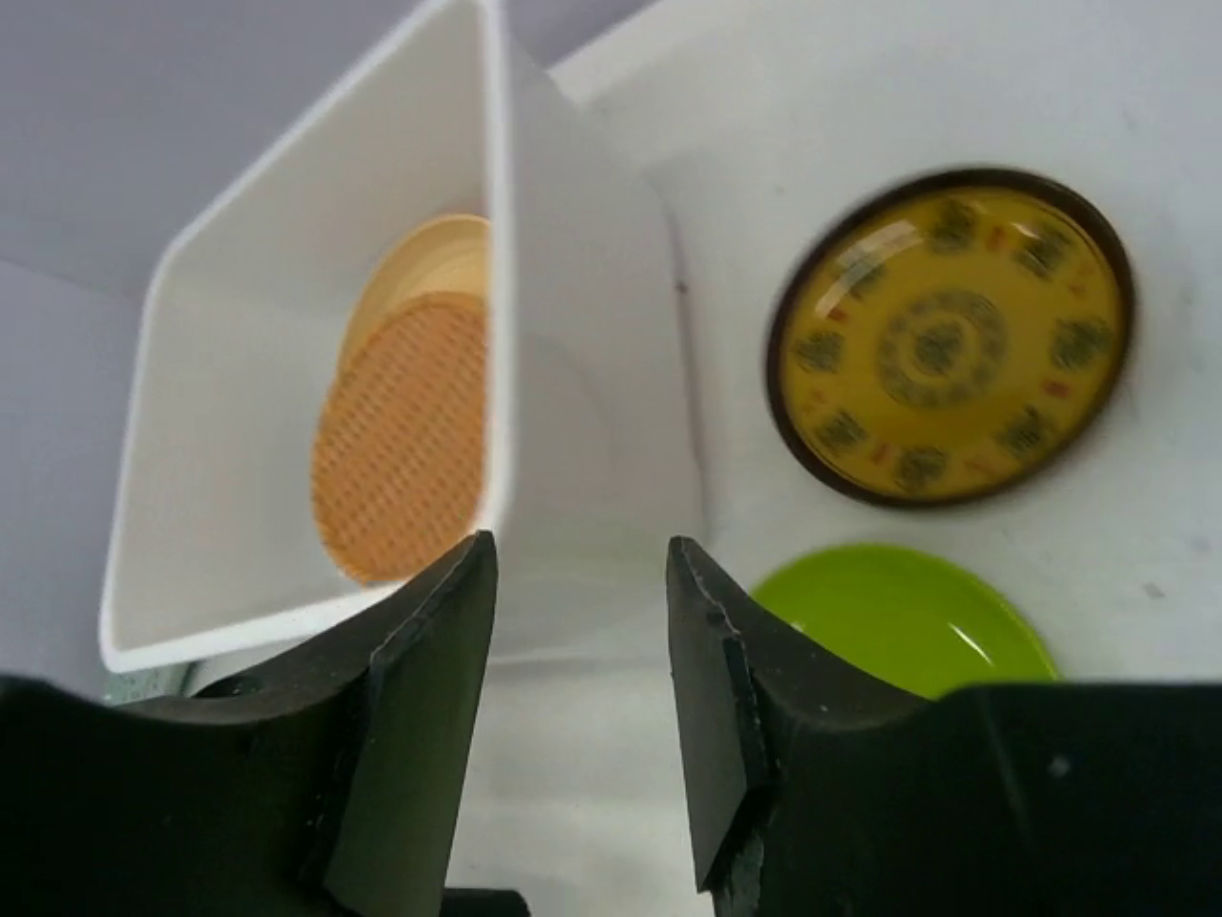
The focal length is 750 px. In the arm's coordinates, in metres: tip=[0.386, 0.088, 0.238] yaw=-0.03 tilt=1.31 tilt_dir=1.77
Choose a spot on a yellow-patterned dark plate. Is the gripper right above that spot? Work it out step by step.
Yellow-patterned dark plate: pixel (948, 344)
Where the gripper would land: (923, 644)
Gap right in the image ~ 0.027 m
Gap up in the image ~ 0.126 m
Image right, in the arm's axes = (cos(yaw), sin(yaw)) = (cos(-0.03), sin(-0.03)) = (1.000, -0.030)
Image up, in the arm's axes = (-sin(yaw), cos(yaw)) = (0.030, 1.000)
Move = gap right * image right + gap up * image up = 0.027 * (1.000, -0.030) + 0.126 * (0.030, 1.000) = (0.031, 0.125) m
Target = tip + move = (0.386, 0.088) + (0.031, 0.125) = (0.417, 0.213) m
Distance to move = sqrt(0.031**2 + 0.125**2) = 0.129 m
Lined up (within 0.02 m)? 0.129 >= 0.02, so no
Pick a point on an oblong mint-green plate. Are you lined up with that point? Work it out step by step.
Oblong mint-green plate: pixel (902, 612)
Where the gripper would land: (923, 644)
Gap right in the image ~ -0.006 m
Gap up in the image ~ 0.013 m
Image right, in the arm's axes = (cos(yaw), sin(yaw)) = (cos(-0.03), sin(-0.03)) = (1.000, -0.030)
Image up, in the arm's axes = (-sin(yaw), cos(yaw)) = (0.030, 1.000)
Move = gap right * image right + gap up * image up = -0.006 * (1.000, -0.030) + 0.013 * (0.030, 1.000) = (-0.006, 0.013) m
Target = tip + move = (0.386, 0.088) + (-0.006, 0.013) = (0.380, 0.101) m
Distance to move = sqrt((-0.006)**2 + 0.013**2) = 0.014 m
Lined up (within 0.02 m)? 0.014 < 0.02, so yes
